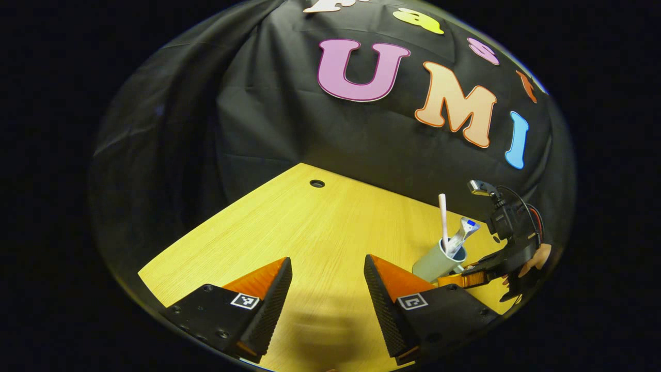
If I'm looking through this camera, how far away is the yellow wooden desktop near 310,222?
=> It's 0.392 meters away.
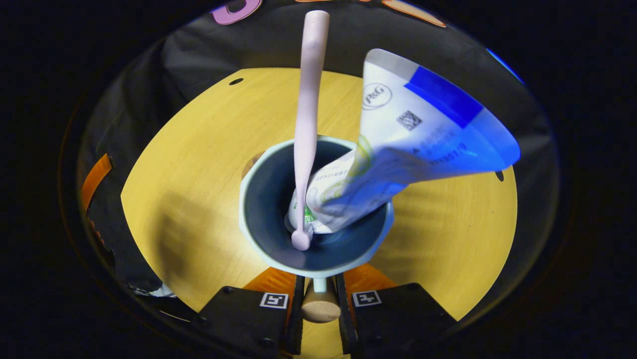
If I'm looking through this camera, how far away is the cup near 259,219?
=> It's 0.087 meters away.
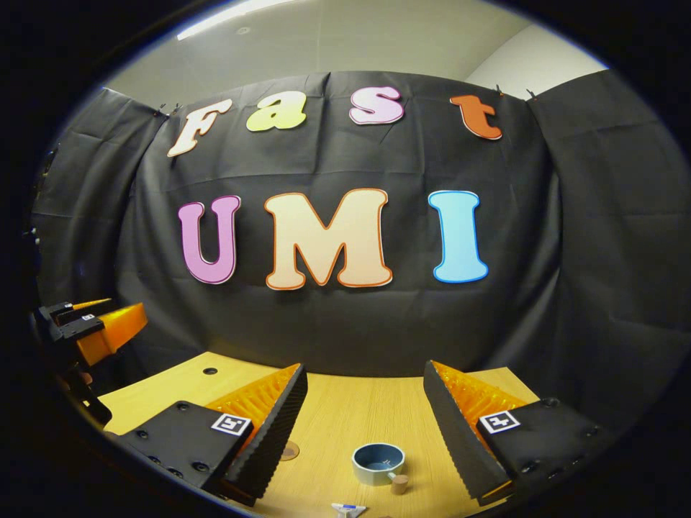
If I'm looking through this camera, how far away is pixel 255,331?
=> It's 0.680 meters away.
